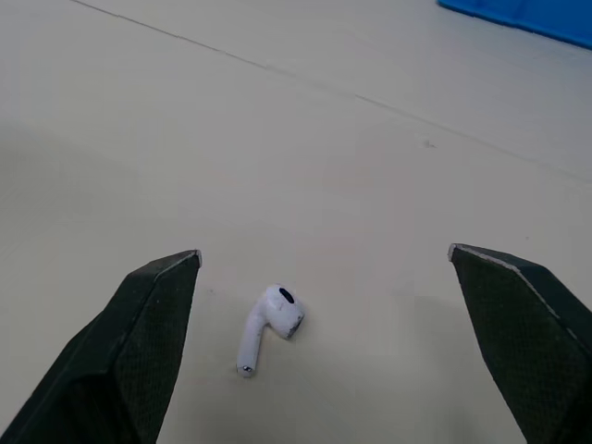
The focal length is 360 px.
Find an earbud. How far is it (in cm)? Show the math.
Pixel: (278, 310)
Edges: (237, 367), (292, 295)
Span in the image = √((292 − 237)² + (367 − 295)²) = 91 px
True span ≈ 3.1 cm
Depth = focal length × true span / span in the image = 360 × 3.1 / 91 = 12.3 cm
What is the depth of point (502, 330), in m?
0.077
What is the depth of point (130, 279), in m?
0.074
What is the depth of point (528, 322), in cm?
6.8
